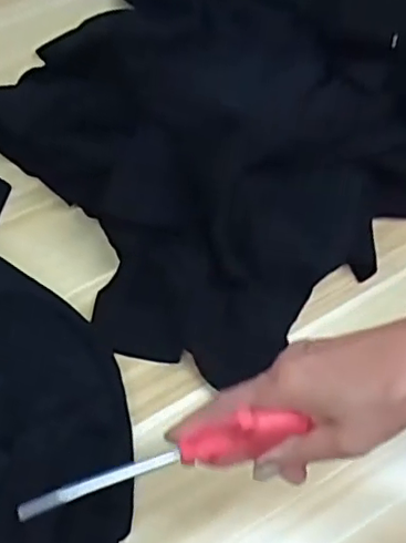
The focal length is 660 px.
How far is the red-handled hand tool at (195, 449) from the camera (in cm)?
37.3
